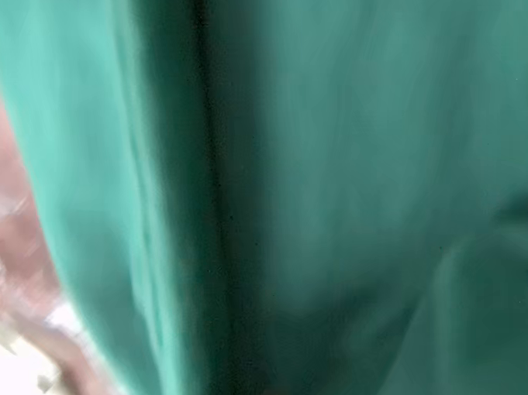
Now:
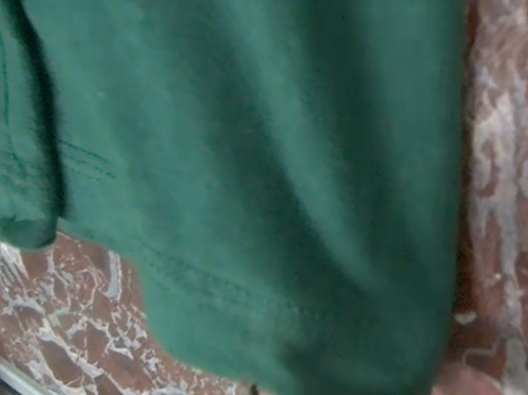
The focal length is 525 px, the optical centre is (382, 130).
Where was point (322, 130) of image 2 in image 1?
out of view
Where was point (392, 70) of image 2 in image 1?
out of view
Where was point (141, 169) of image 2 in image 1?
out of view
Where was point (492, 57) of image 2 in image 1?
out of view
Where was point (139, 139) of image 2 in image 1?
out of view
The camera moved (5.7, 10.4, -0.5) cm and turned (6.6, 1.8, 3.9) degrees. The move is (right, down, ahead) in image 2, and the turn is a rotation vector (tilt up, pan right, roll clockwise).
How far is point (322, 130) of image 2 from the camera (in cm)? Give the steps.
Same point in image 1: out of view, so can't triangulate
Estimated depth ≈ 8.7 cm
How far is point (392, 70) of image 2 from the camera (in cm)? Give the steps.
Same point in image 1: out of view, so can't triangulate
Estimated depth ≈ 8.4 cm
